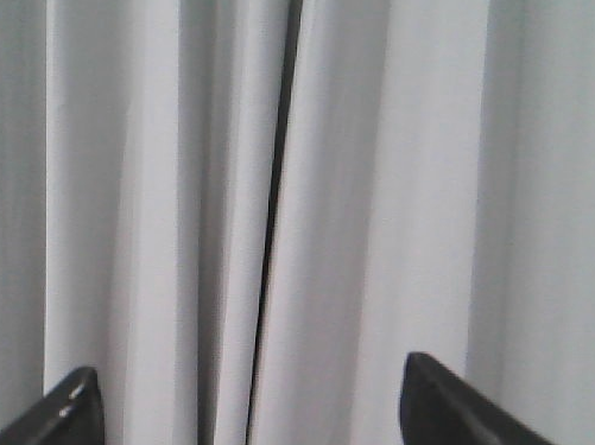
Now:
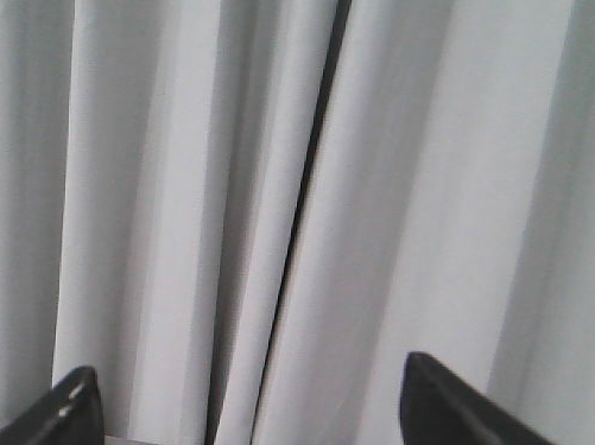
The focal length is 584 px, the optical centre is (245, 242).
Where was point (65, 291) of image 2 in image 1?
[50, 354]
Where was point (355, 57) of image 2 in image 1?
[302, 112]
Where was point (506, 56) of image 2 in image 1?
[435, 100]
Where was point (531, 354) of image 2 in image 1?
[499, 371]
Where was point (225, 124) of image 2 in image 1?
[190, 181]
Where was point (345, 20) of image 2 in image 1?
[290, 82]
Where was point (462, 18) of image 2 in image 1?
[392, 72]
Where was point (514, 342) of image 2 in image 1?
[481, 360]
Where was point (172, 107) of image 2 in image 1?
[141, 171]
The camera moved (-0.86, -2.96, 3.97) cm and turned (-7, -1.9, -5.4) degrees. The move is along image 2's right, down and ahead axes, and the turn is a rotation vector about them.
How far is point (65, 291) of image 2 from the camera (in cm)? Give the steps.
Match in image 1: (50, 354)
Lens distortion: small
Corrected for the turn = (50, 354) rotated by (7, 1.9, 5.4) degrees = (68, 263)
Shift in y = 263 - 291 = -28 px
Pixels from centre = 263 - 242 = 21 px
Depth = (focal length * move down - pixels from centre * move ahead) / shift = (584 * (-2.96) - 21 * 3.97) / (-28) = (-1728.64 - 83.37) / (-28) = -1812.01 / (-28) = 64.7 cm
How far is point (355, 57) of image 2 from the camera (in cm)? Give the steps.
Match in image 1: (302, 112)
Lens distortion: small
Corrected for the turn = (302, 112) rotated by (7, 1.9, 5.4) degrees = (340, 41)
Shift in y = 41 - 57 = -16 px
Pixels from centre = 41 - 242 = -201 px
Depth = (focal length * move down - pixels from centre * move ahead) / shift = (584 * (-2.96) - (-201) * 3.97) / (-16) = (-1728.64 - (-797.97)) / (-16) = -930.67 / (-16) = 58.2 cm
